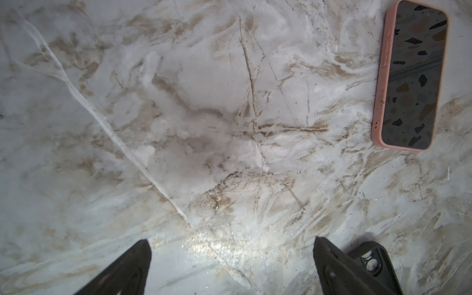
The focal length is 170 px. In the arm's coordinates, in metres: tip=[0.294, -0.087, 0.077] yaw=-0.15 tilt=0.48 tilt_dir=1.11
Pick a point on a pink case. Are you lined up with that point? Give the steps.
Pink case: pixel (411, 76)
Going straight down, the gripper lands at: (219, 209)
Error right in the picture ≈ 0.212 m
Error up in the picture ≈ 0.130 m
Picture right, in the arm's axes = (cos(yaw), sin(yaw)) = (cos(-0.15), sin(-0.15)) = (0.989, -0.149)
Picture up, in the arm's axes = (-sin(yaw), cos(yaw)) = (0.149, 0.989)
Move = error right × picture right + error up × picture up = 0.212 × (0.989, -0.149) + 0.130 × (0.149, 0.989) = (0.229, 0.097) m
New position = tip + move = (0.294, -0.087) + (0.229, 0.097) = (0.523, 0.010) m
Distance to move = √(0.229² + 0.097²) = 0.249 m
Lined up (within 0.02 m)? 0.249 ≥ 0.02, so no
